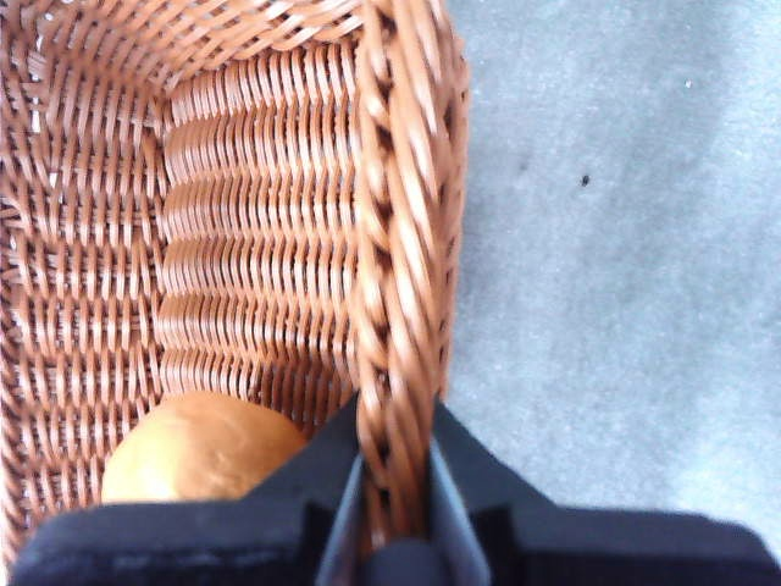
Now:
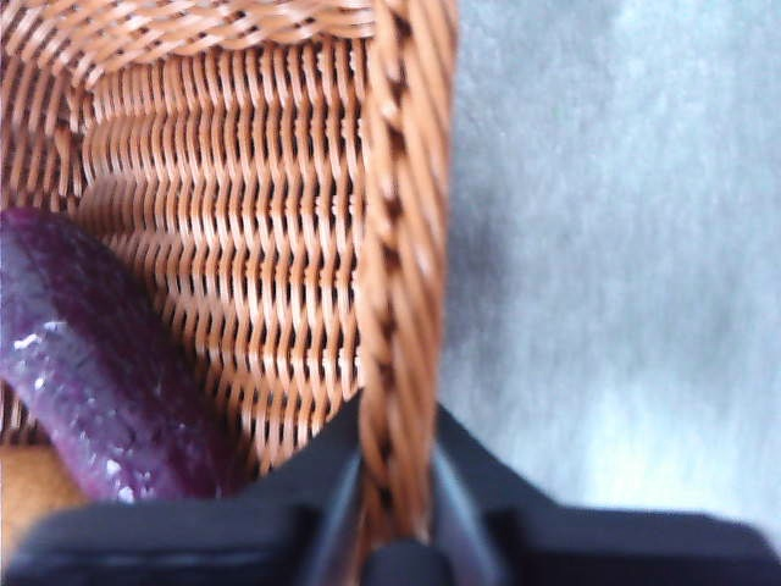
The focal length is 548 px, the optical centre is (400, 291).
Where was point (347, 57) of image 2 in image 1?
out of view
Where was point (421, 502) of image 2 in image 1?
moved
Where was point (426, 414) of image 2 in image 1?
moved
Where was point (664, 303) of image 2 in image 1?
out of view
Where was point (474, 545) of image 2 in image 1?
on the gripper
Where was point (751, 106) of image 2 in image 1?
out of view
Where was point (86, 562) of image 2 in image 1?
on the gripper
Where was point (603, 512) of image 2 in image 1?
on the gripper
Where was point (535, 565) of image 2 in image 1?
on the gripper
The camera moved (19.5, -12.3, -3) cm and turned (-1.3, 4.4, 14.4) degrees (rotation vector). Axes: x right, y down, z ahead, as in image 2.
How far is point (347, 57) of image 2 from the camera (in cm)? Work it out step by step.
Match in image 1: out of view, so can't triangulate
Depth ~ 16.3 cm
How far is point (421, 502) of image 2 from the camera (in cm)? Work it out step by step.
Match in image 1: it moved, so can't triangulate
Depth ~ 9.6 cm
